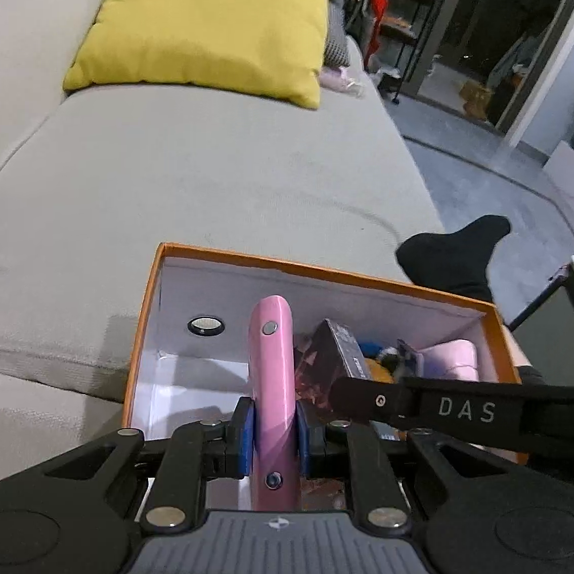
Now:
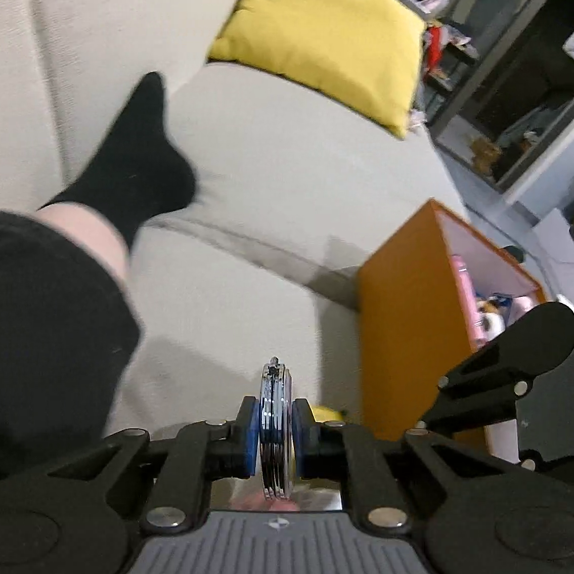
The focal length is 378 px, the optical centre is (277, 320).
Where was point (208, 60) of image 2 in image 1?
[65, 95]
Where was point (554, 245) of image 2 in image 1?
[570, 181]
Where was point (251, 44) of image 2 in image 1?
[101, 60]
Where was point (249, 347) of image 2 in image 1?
hidden
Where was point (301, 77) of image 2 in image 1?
[163, 75]
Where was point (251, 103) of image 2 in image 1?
[84, 138]
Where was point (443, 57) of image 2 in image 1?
[396, 3]
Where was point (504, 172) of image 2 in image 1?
[500, 113]
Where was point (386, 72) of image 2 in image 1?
[272, 33]
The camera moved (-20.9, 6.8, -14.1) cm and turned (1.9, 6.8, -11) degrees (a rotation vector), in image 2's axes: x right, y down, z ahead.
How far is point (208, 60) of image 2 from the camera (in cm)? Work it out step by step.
Match in image 1: (65, 95)
Lens distortion: too large to triangulate
Depth ≈ 60.9 cm
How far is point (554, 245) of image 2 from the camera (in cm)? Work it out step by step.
Match in image 1: (570, 181)
Lens distortion: too large to triangulate
Depth ≈ 207.9 cm
